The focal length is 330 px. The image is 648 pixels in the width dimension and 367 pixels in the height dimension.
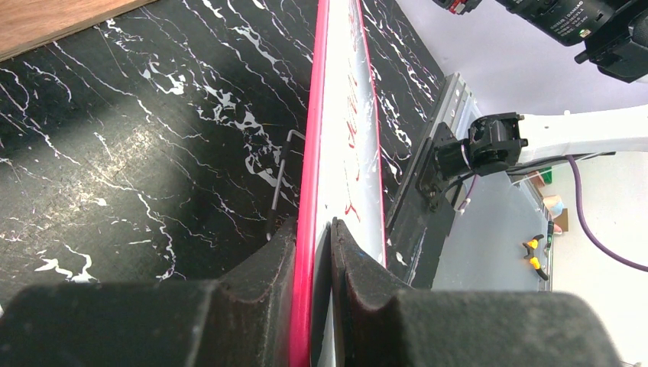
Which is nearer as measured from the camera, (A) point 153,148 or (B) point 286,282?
(B) point 286,282

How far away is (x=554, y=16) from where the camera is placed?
0.301 meters

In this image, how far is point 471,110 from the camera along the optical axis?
787 millimetres

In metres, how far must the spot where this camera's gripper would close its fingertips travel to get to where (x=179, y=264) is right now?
0.197

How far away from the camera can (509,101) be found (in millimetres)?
796

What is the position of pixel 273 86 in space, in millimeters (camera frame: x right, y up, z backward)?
(-55, 125, -413)

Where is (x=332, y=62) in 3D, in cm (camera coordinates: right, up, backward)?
(0.7, 6.6, -17.4)

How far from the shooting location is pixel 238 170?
0.354 meters

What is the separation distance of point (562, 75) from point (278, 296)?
2.881ft

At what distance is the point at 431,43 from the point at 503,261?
515mm

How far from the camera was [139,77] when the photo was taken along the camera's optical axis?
1.016 feet

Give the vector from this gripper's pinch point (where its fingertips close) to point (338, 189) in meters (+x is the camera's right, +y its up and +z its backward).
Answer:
(0.012, 0.016, -0.012)

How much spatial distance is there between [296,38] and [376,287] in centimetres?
45.2

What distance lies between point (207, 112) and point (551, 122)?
494 mm

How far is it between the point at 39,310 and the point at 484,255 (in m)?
0.744

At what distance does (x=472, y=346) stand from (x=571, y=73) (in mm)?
892

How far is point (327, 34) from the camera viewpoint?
174 millimetres

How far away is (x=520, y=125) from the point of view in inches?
19.99

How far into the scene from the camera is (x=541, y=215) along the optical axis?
0.950m

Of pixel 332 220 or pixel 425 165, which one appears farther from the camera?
pixel 425 165

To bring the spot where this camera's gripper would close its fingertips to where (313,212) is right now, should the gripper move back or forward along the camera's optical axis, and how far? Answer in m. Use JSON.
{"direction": "back", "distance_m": 0.031}

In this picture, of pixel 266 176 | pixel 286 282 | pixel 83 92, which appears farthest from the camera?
pixel 266 176

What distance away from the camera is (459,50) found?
74.3 cm

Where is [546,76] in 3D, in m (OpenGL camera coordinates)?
(0.506, 0.245, -0.721)

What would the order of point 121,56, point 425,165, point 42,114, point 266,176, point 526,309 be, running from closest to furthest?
point 526,309 < point 42,114 < point 121,56 < point 266,176 < point 425,165

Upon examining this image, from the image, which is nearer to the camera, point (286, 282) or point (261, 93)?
point (286, 282)

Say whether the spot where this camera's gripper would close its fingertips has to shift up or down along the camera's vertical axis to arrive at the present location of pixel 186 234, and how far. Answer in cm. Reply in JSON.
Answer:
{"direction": "down", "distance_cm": 2.6}
